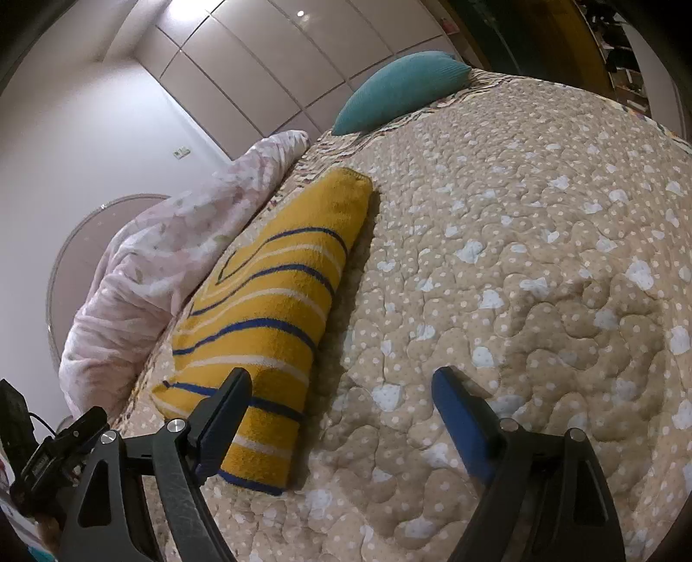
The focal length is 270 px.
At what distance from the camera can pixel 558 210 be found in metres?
0.117

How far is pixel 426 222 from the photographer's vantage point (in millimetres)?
194

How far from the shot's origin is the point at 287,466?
0.372 ft

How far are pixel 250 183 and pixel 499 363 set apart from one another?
0.896m

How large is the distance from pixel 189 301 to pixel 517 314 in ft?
2.339

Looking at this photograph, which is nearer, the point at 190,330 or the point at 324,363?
the point at 324,363

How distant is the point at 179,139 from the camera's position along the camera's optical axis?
1.674 metres

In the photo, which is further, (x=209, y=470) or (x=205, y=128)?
(x=205, y=128)

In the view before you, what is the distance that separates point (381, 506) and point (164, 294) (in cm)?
69.6

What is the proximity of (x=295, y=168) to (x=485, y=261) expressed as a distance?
104.7 centimetres

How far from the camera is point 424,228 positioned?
7.49 inches

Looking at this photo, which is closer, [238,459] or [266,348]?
[238,459]

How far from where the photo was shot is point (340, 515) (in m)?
0.092

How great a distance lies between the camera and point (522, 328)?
0.099 m

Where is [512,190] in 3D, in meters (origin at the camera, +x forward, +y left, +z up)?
(0.153, -0.125, 0.079)

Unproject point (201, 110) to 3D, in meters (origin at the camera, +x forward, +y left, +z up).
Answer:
(1.731, 1.287, 1.728)

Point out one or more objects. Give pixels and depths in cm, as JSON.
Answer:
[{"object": "quilt", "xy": [519, 242], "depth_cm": 12.6}]

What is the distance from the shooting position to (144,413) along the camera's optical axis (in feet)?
1.098
